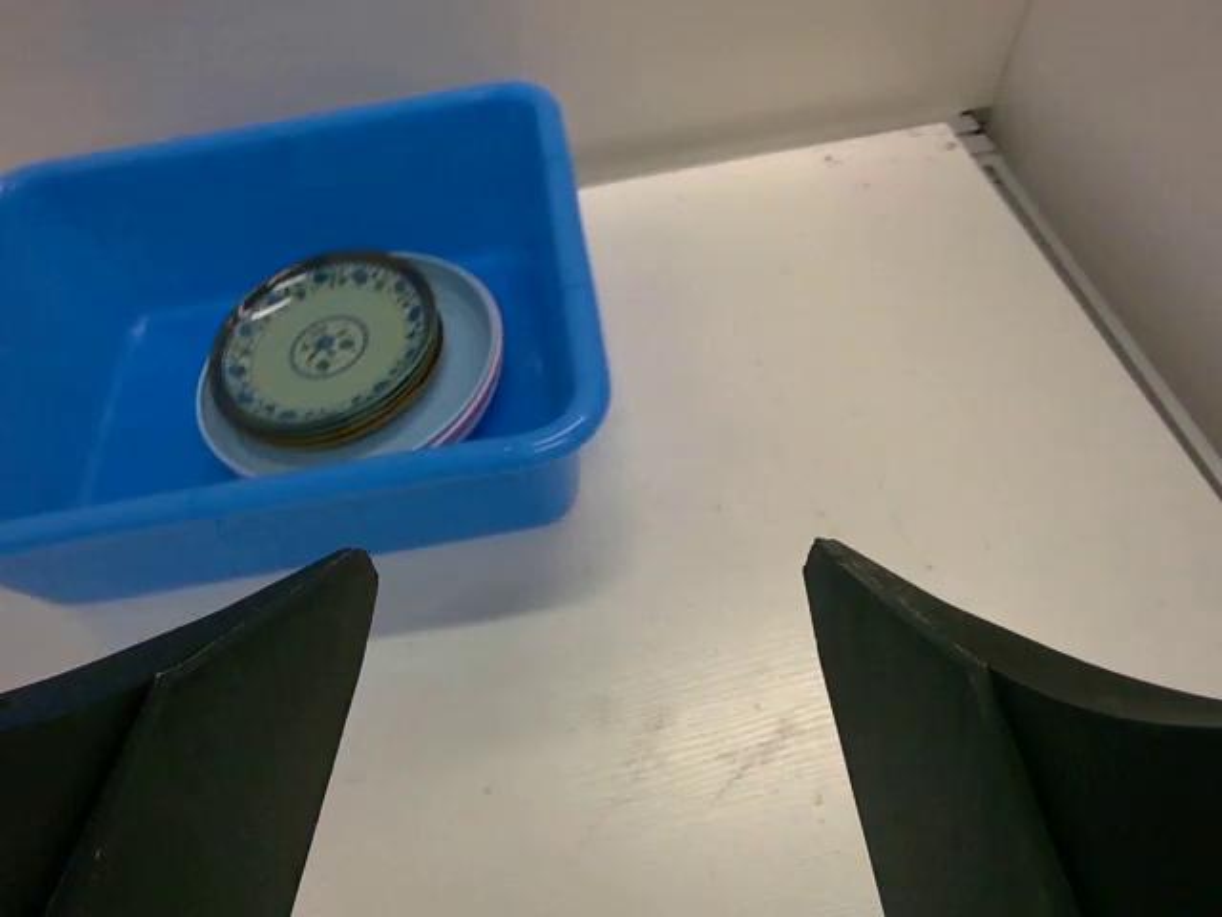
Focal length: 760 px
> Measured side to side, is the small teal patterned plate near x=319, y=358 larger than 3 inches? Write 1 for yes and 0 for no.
1
